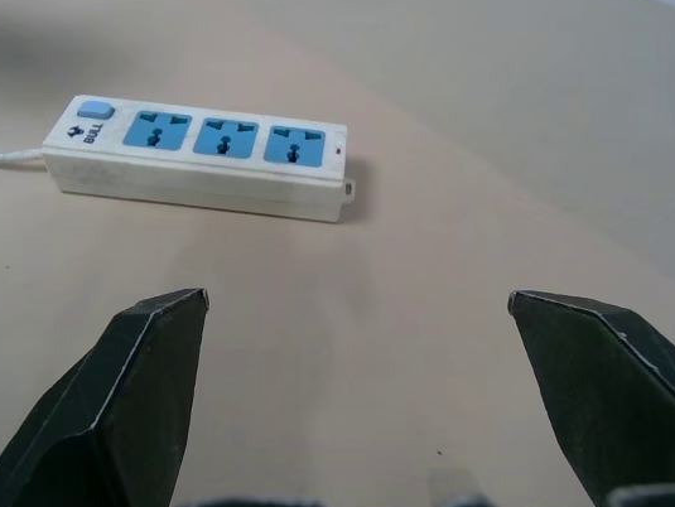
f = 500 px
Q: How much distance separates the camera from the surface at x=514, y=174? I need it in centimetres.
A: 33.6
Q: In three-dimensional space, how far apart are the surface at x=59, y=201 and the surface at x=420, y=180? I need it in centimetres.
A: 21.4
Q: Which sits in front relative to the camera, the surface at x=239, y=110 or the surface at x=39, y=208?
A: surface at x=39, y=208
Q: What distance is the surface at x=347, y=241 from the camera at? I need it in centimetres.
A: 27.9
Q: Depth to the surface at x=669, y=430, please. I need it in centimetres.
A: 6.4
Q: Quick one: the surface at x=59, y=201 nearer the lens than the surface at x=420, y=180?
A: Yes
